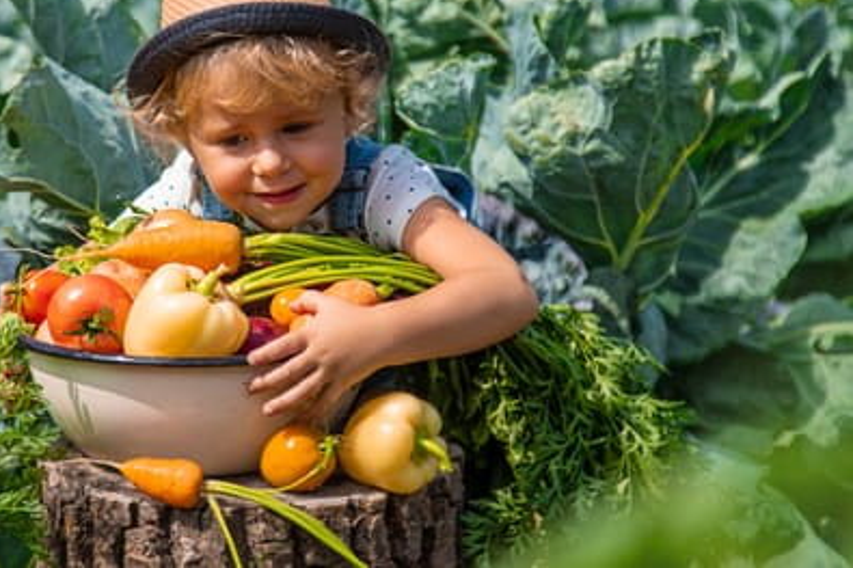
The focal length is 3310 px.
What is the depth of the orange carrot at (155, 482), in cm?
274.1
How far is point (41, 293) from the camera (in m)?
2.87
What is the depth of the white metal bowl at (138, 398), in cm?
275.5
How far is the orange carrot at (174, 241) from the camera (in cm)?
282.2
